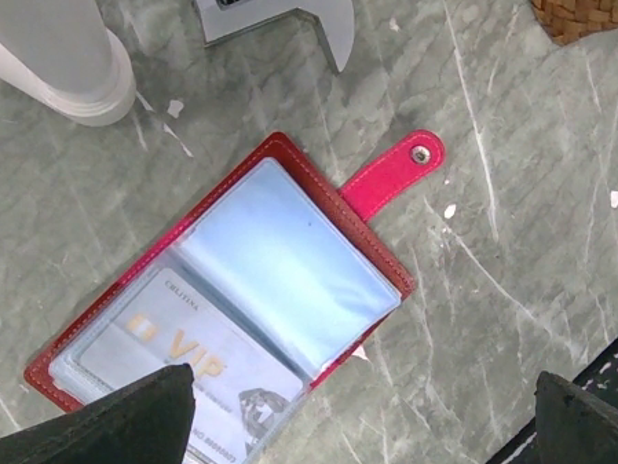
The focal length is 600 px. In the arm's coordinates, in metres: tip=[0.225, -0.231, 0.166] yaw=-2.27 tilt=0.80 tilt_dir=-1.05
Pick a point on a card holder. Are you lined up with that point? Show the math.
Card holder: pixel (260, 291)
Where the gripper would land if it went straight down: (274, 306)
Gap right in the picture: about -0.006 m
Gap up in the picture: about 0.007 m
Picture right, in the arm's axes = (cos(yaw), sin(yaw)) = (cos(-2.27), sin(-2.27)) = (-0.644, -0.765)
Picture up, in the arm's axes = (-sin(yaw), cos(yaw)) = (0.765, -0.644)
Move = gap right * picture right + gap up * picture up = -0.006 * (-0.644, -0.765) + 0.007 * (0.765, -0.644) = (0.009, 0.000) m
Goal = tip + move = (0.225, -0.231) + (0.009, 0.000) = (0.234, -0.231) m
Length of the move = sqrt(0.009^2 + 0.000^2) = 0.009 m
Lined up (within 0.02 m)? 0.009 < 0.02, so yes
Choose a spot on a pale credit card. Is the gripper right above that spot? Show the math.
Pale credit card: pixel (171, 328)
Where the gripper would land if it went straight down: (274, 306)
Gap right in the picture: about -0.045 m
Gap up in the picture: about -0.008 m
Picture right, in the arm's axes = (cos(yaw), sin(yaw)) = (cos(-2.27), sin(-2.27)) = (-0.644, -0.765)
Picture up, in the arm's axes = (-sin(yaw), cos(yaw)) = (0.765, -0.644)
Move = gap right * picture right + gap up * picture up = -0.045 * (-0.644, -0.765) + (-0.008) * (0.765, -0.644) = (0.023, 0.040) m
Goal = tip + move = (0.225, -0.231) + (0.023, 0.040) = (0.248, -0.191) m
Length of the move = sqrt(0.023^2 + 0.040^2) = 0.046 m
Lined up (within 0.02 m)? 0.046 >= 0.02, so no
